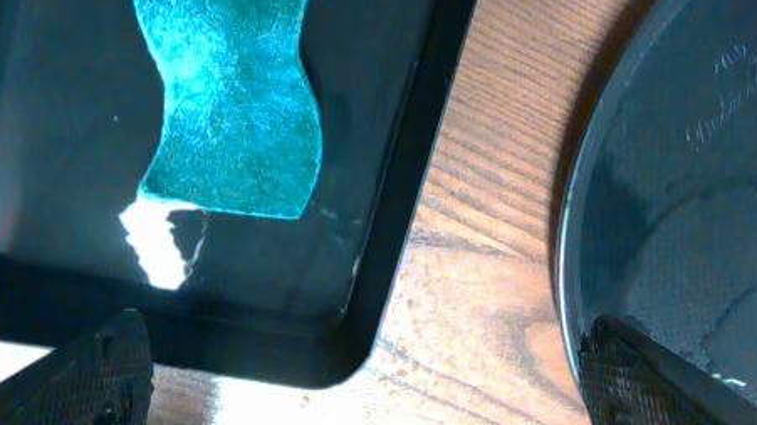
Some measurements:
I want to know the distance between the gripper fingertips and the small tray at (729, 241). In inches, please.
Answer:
I'd put it at 11.1 inches.
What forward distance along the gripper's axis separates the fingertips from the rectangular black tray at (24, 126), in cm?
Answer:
That'd be 13.3 centimetres.
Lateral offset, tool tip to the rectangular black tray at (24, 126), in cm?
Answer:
14.0 centimetres left or so.
